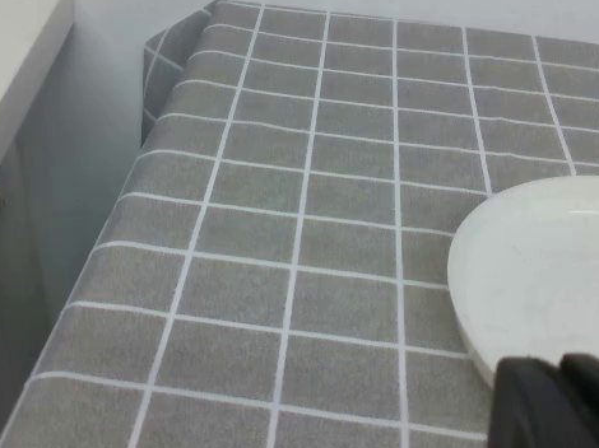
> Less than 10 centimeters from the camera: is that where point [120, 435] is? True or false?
false
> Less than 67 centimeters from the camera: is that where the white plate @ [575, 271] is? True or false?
true
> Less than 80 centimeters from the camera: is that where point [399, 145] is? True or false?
true
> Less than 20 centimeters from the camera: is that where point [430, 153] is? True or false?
false
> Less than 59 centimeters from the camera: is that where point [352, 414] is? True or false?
true
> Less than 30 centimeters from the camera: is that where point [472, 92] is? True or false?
false
